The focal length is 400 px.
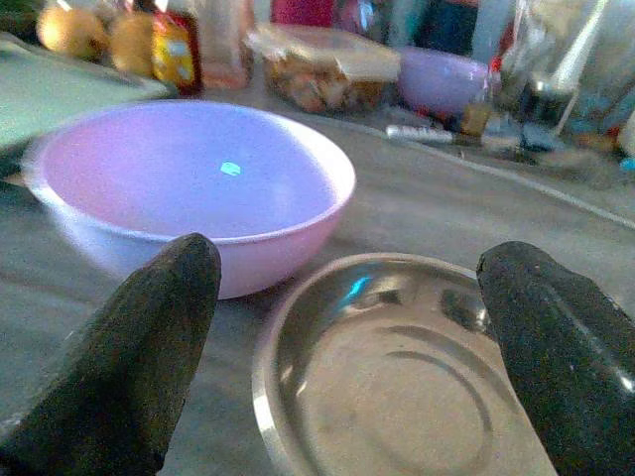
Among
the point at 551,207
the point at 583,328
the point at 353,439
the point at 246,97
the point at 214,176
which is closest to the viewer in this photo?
the point at 583,328

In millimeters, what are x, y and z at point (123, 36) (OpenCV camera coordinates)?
(-212, -214, 436)

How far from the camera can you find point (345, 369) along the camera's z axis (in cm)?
17.1

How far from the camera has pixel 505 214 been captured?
0.319 metres

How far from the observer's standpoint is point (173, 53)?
0.402 m

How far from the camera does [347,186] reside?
194mm

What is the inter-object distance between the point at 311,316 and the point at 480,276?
0.095 m

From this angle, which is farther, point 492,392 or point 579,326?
point 492,392

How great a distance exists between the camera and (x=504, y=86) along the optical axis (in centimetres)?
51.5

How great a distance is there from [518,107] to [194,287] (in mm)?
520

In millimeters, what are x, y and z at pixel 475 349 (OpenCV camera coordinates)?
(72, 53, 183)

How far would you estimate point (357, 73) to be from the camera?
1.358ft

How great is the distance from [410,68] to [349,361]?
36.2cm

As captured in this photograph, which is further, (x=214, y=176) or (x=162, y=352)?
(x=214, y=176)

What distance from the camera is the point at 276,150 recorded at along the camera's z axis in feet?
0.800

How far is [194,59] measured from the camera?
0.420 m

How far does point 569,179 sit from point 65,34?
57.1 cm

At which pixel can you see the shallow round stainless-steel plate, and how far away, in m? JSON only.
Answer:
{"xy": [397, 366], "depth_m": 0.176}
